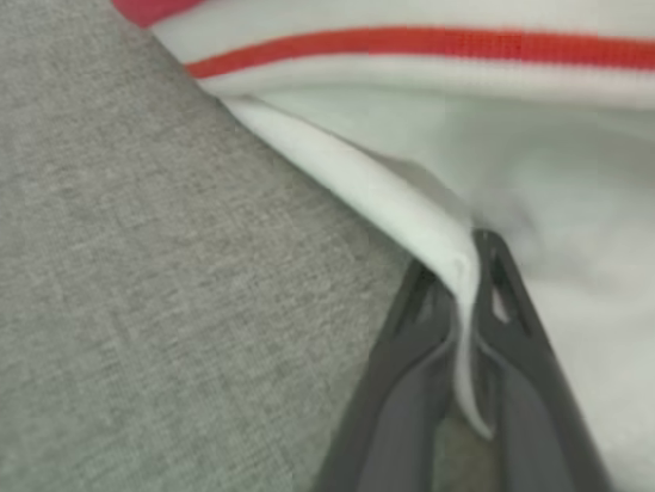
1. i need the depth for the white hem at (462,286)
Answer in a sentence.
It's 8.6 centimetres away.
2. Tell me the distance from the camera to the surface at (402,177). Tell me briefly.
About 10.0 centimetres.
3. Compute the depth of the surface at (475,297) in camera coordinates. Answer in a sentence.
It's 8.4 centimetres away.
4. Could you figure out which of the surface at (214,108) and the surface at (552,202) is farther away? Tell me briefly.
The surface at (214,108), by depth.
5. Work out which of the surface at (385,305) and the surface at (2,135) is closer to the camera. Answer in a sentence.
The nearer one is the surface at (385,305).
